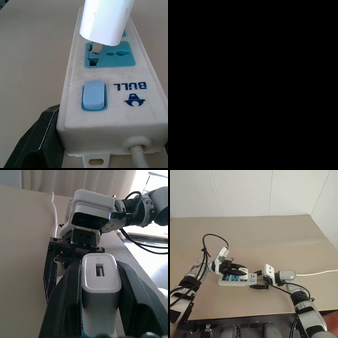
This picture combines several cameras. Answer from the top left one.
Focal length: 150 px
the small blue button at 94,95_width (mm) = 11
